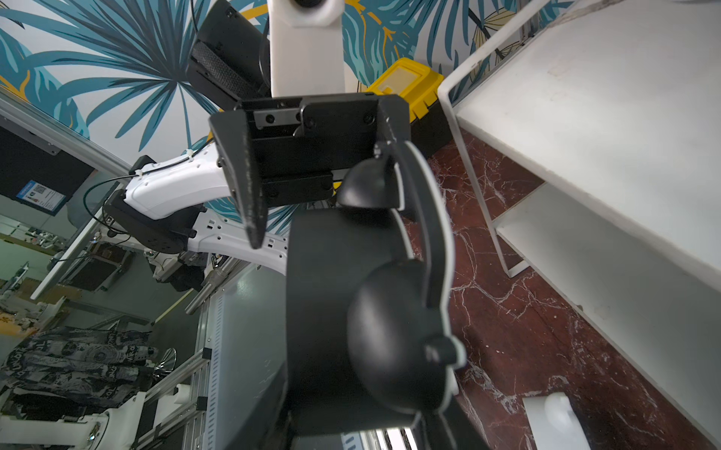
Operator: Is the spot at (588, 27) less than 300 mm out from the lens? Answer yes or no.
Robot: Yes
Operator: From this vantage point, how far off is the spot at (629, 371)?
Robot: 306 mm
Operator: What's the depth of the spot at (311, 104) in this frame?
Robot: 157 mm
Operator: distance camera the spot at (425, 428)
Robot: 76 mm
